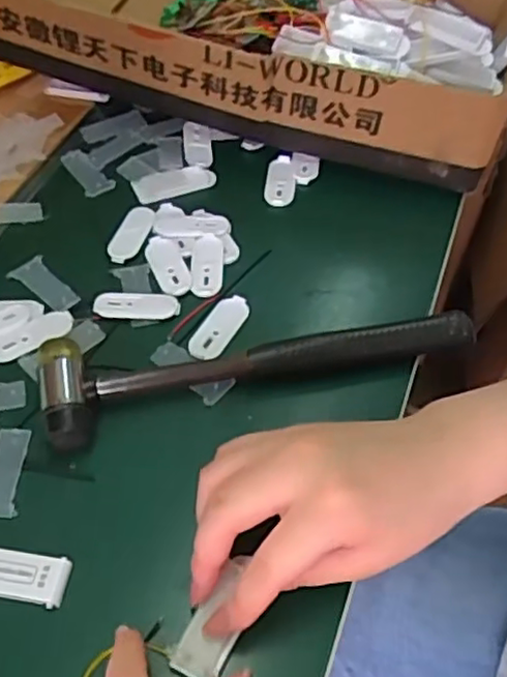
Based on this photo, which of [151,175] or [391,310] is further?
[151,175]

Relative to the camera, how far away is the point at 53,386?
1.113ft

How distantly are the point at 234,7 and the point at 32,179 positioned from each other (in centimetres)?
18.4

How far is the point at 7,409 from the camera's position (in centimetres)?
35.4

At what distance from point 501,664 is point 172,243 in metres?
0.34

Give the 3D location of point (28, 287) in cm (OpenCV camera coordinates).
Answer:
(-13.8, -3.1, 41.0)

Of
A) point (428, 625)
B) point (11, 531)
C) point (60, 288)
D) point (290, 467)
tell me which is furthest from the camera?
point (428, 625)

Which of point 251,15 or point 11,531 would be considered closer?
point 11,531

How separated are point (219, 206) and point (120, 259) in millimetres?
81

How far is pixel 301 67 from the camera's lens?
42.8 cm

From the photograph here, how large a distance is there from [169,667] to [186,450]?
0.11 m

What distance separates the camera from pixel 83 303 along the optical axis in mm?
403

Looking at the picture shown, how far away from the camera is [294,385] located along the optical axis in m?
0.37

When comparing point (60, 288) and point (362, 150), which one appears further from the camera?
point (362, 150)

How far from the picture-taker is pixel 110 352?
0.38 metres

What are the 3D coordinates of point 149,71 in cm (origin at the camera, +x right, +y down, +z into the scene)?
(-7.0, -17.8, 46.0)

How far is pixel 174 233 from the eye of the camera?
1.450 ft

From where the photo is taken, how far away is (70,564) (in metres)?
0.30

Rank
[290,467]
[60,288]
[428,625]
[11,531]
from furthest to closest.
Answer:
[428,625] > [60,288] > [11,531] > [290,467]

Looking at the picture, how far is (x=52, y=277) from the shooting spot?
1.359ft

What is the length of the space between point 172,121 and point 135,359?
21.5 centimetres

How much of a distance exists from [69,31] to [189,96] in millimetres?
88

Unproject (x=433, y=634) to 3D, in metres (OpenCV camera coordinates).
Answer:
(0.121, 0.200, 0.456)
